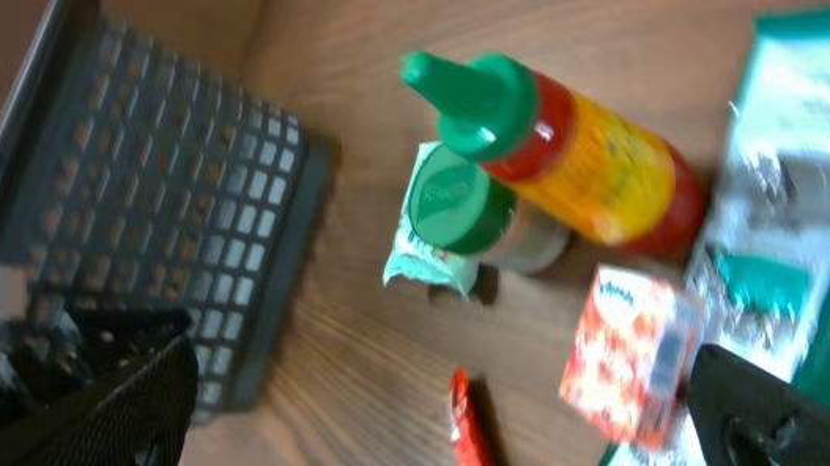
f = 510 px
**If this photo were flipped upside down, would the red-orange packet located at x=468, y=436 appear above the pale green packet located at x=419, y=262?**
Yes

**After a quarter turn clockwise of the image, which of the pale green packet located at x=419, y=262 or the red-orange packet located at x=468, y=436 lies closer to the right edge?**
The pale green packet

